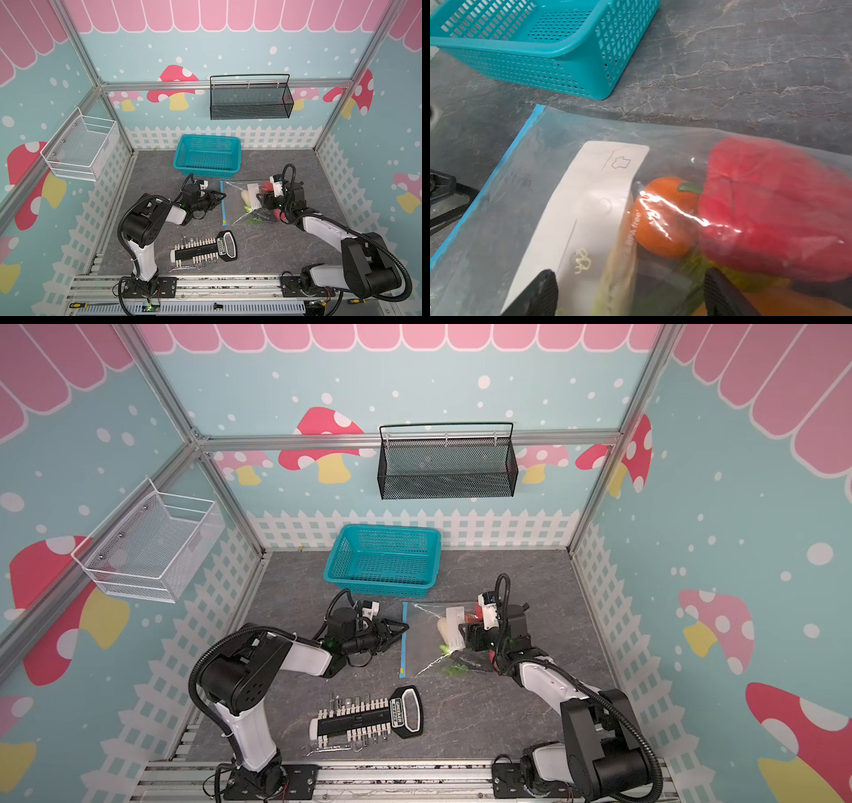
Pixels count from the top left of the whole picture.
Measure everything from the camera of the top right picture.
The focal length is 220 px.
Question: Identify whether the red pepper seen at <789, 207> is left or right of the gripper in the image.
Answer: Right.

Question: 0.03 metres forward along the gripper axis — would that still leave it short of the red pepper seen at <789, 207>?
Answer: No.

